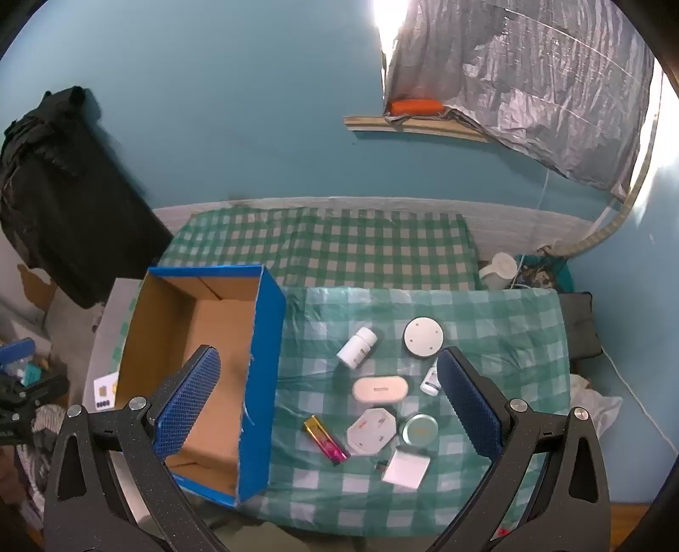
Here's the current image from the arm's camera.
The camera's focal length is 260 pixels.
depth at pixel (486, 237): 96 cm
farther item, the white plastic pill bottle at (357, 347) vs pixel (304, 237): pixel (304, 237)
the flat white oval case at (380, 389) depth estimate: 32 cm
